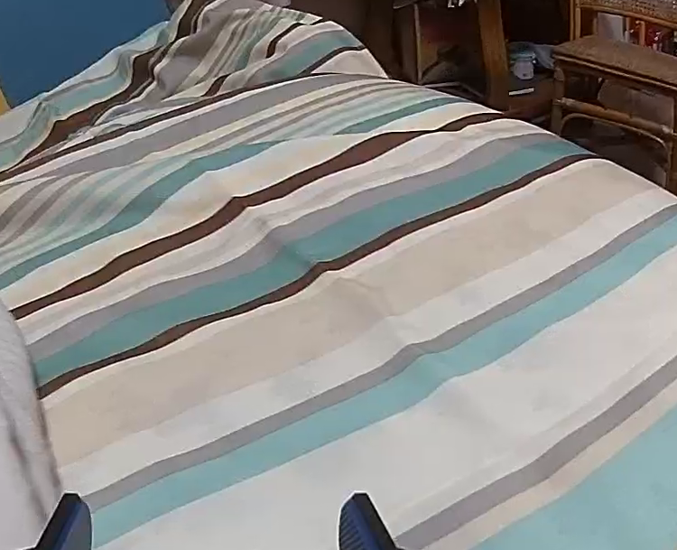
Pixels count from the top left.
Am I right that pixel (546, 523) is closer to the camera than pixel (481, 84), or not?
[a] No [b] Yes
[b] Yes
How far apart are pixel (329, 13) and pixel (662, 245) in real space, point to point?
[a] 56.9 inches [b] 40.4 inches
[a] 56.9 inches
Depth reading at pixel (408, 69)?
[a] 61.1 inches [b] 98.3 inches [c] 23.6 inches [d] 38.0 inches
[a] 61.1 inches
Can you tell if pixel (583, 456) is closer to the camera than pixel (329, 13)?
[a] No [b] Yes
[b] Yes
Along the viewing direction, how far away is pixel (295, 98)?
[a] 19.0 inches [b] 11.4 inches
[a] 19.0 inches
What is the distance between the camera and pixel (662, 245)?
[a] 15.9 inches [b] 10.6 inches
[b] 10.6 inches
